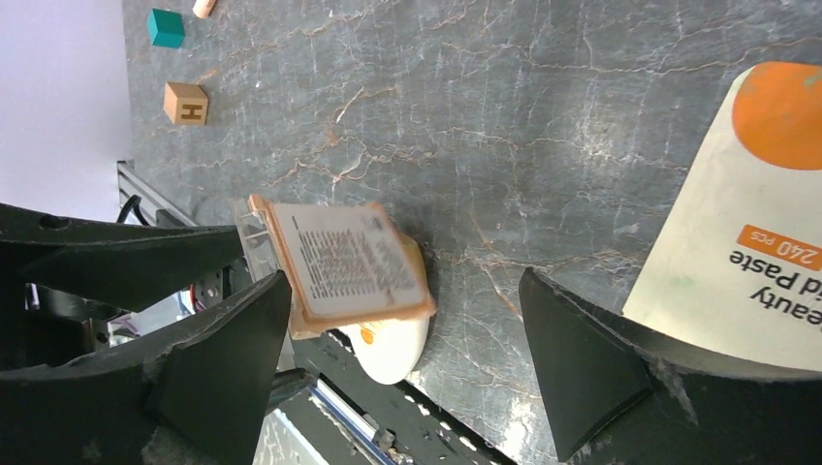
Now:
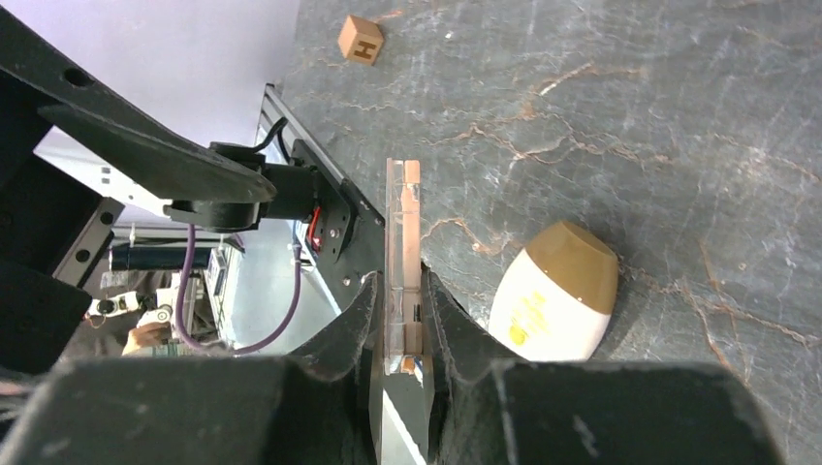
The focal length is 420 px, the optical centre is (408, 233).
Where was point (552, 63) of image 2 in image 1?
[337, 94]
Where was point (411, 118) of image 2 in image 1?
[249, 166]
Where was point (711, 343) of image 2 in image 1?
[498, 293]
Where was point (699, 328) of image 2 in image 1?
[489, 284]
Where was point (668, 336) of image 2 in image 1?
[473, 298]
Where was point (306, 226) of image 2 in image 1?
[189, 293]
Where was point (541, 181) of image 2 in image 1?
[357, 196]
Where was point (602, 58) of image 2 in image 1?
[369, 82]
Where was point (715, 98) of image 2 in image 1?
[446, 99]
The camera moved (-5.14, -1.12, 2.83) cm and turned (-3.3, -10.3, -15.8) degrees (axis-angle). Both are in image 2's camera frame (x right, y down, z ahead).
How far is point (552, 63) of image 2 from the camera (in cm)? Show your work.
Match in image 1: (337, 94)
Lens distortion: small
Corrected for the turn = (337, 94) rotated by (3.3, 10.3, 15.8) degrees = (456, 64)
Disparity in x = 456 - 552 = -96 px
Pixels from centre = 456 - 408 = 48 px
Depth = (focal length · move right - pixels from centre · move ahead) / disparity = (420 · (-5.14) - 48 · 2.83) / (-96) = (-2158.8 - 135.84) / (-96) = -2294.64 / (-96) = 23.9 cm
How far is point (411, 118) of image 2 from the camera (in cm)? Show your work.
Match in image 1: (249, 166)
Lens distortion: small
Corrected for the turn = (249, 166) rotated by (3.3, 10.3, 15.8) degrees = (355, 115)
Disparity in x = 355 - 411 = -56 px
Pixels from centre = 355 - 408 = -53 px
Depth = (focal length · move right - pixels from centre · move ahead) / disparity = (420 · (-5.14) - (-53) · 2.83) / (-56) = (-2158.8 - (-149.99)) / (-56) = -2008.81 / (-56) = 35.9 cm
